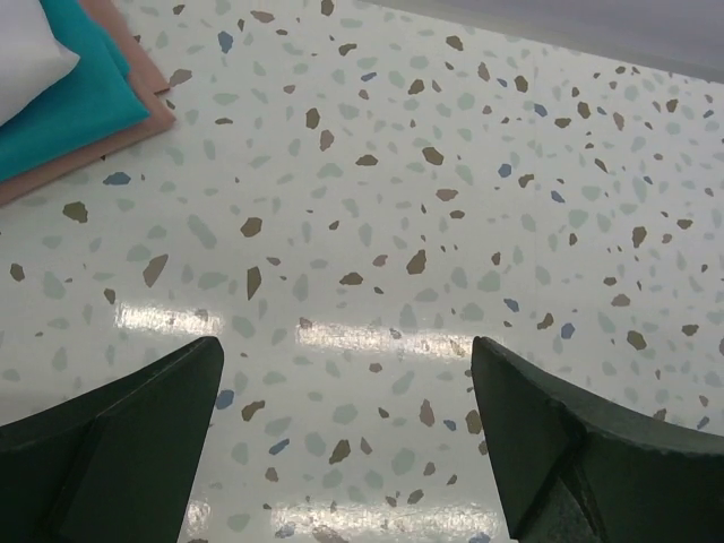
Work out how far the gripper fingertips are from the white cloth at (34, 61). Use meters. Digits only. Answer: 0.267
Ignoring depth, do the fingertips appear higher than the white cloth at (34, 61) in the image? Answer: no
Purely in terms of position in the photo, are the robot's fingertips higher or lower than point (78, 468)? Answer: higher
